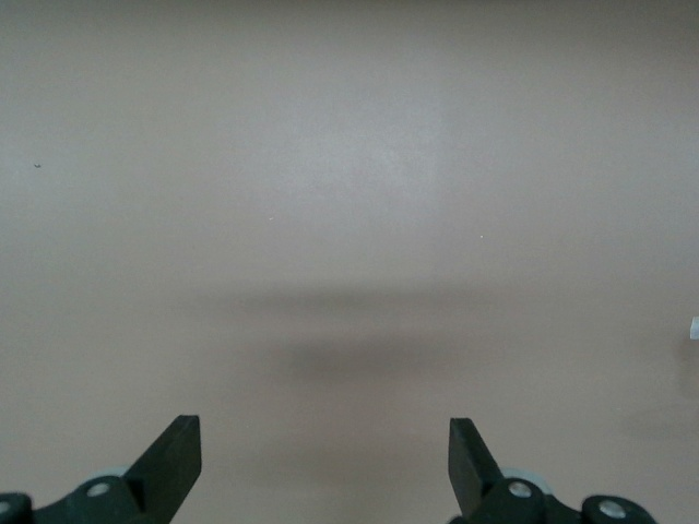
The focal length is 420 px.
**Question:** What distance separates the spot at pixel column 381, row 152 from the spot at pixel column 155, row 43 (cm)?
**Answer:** About 31.5 centimetres.

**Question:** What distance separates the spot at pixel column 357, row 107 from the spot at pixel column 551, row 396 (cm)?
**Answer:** About 46.8 centimetres.

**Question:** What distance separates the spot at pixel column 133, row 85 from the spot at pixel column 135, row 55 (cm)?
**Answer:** About 3.7 centimetres.

